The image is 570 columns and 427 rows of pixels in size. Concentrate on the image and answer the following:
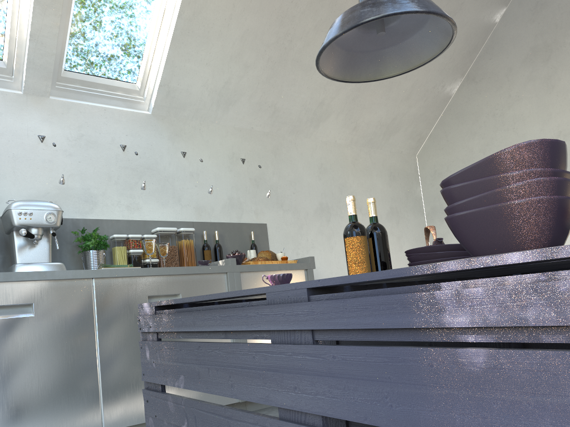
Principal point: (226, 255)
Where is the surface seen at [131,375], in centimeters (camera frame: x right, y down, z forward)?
(-58, 74, 297)

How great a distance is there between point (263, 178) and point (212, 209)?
67 centimetres

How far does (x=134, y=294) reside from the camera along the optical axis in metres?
3.06

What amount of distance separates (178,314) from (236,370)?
293 millimetres

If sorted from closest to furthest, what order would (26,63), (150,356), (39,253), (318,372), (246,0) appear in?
(318,372) → (150,356) → (39,253) → (26,63) → (246,0)

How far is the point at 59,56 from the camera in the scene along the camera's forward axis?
3436 mm

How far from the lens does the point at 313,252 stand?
185 inches

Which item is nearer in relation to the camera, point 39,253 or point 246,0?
point 39,253

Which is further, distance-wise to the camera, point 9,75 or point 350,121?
point 350,121

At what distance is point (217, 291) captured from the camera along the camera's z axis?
340 cm

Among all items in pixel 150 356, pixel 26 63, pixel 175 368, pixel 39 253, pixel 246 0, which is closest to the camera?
pixel 175 368

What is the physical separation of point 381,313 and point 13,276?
7.75 ft

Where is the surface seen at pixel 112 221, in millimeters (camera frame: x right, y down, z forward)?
(-835, -253, 3617)

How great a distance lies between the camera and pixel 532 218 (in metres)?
0.85

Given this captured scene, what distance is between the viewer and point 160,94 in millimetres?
3869

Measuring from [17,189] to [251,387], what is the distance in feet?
9.04

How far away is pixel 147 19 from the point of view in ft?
11.9

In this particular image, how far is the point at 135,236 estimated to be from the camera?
3551 mm

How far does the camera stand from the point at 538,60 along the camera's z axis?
15.4ft

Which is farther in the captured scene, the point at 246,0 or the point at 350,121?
the point at 350,121

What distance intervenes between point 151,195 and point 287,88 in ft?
5.37

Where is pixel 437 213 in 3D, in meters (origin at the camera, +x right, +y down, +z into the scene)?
(2.46, -0.48, 5.63)

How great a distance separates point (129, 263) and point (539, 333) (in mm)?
3153
